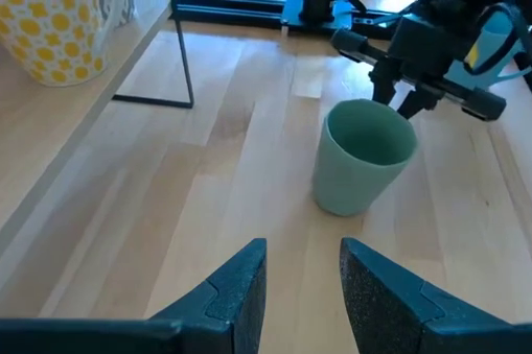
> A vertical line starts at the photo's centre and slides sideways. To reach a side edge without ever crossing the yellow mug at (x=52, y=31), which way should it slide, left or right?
Right.
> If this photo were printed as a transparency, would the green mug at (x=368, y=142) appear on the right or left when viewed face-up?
Right.
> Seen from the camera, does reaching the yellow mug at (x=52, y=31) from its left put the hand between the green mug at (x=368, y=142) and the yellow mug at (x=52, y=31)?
No.
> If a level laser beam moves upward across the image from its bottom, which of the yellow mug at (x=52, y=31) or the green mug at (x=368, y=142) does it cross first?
The green mug.
